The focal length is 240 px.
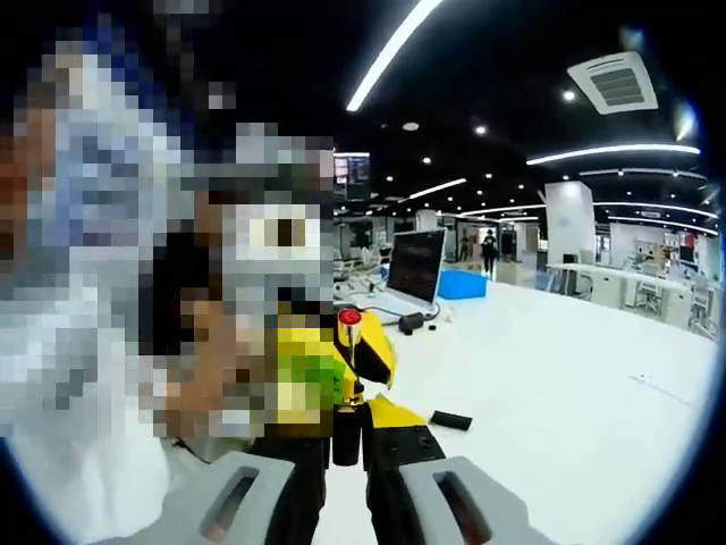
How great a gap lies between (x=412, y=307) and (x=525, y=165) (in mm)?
4607

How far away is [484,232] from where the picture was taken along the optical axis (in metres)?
4.838

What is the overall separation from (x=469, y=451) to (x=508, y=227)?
19.630 ft

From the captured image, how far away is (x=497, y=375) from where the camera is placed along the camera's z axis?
1.124 feet

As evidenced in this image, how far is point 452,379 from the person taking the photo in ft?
1.169

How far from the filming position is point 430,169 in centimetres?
425.4

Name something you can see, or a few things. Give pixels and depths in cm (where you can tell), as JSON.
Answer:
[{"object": "blue box", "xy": [459, 284], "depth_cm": 90.0}, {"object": "white table", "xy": [567, 386]}, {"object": "black cap", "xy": [452, 420], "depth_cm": 24.7}, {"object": "open laptop", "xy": [414, 267], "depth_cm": 77.0}]

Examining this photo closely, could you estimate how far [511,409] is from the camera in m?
0.250

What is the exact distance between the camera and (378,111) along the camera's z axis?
2509 millimetres

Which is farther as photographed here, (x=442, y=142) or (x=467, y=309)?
(x=442, y=142)

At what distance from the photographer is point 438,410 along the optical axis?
11.22 inches

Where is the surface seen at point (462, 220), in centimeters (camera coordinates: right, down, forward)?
(251.0, -148.2, 492.7)

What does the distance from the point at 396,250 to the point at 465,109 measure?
9.076 ft

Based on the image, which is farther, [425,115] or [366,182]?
[425,115]

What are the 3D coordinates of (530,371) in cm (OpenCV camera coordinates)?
(32.3, 15.6, 32.6)

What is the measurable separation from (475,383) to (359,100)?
261.9cm

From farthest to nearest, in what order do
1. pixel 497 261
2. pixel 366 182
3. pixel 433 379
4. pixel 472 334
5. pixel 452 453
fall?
pixel 497 261 → pixel 366 182 → pixel 472 334 → pixel 433 379 → pixel 452 453

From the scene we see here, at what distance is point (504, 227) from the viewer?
15.530ft
